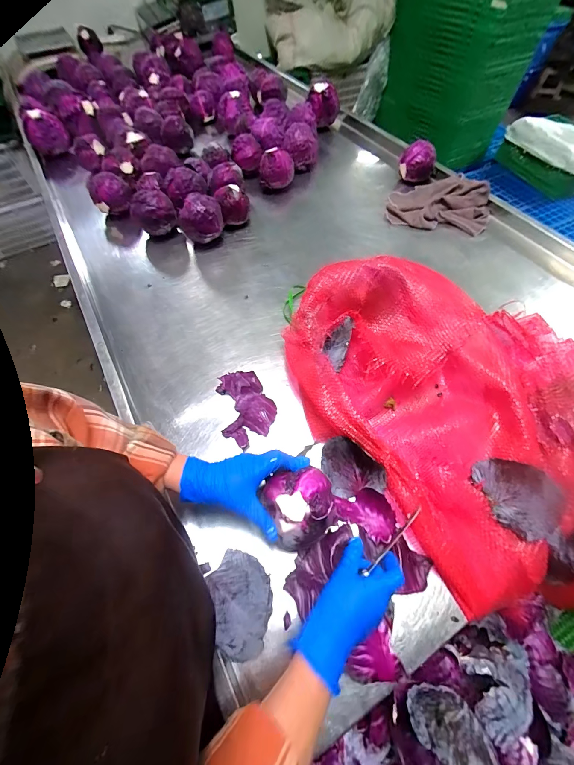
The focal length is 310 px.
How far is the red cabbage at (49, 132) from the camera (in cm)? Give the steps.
Edge pixels: (36, 108), (55, 157)
True size ~ 16.6 cm
Size in the image = sqrt((55 - 36)**2 + (157 - 108)**2) = 53 px
Distance from the camera = focal length * true size / size in the image = 310 * 16.6 / 53 = 97.1 cm
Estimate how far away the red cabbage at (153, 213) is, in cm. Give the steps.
Edge pixels: (153, 189), (153, 237)
True size ~ 12.5 cm
Size in the image = 237 - 189 = 48 px
Distance from the camera = focal length * true size / size in the image = 310 * 12.5 / 48 = 80.7 cm
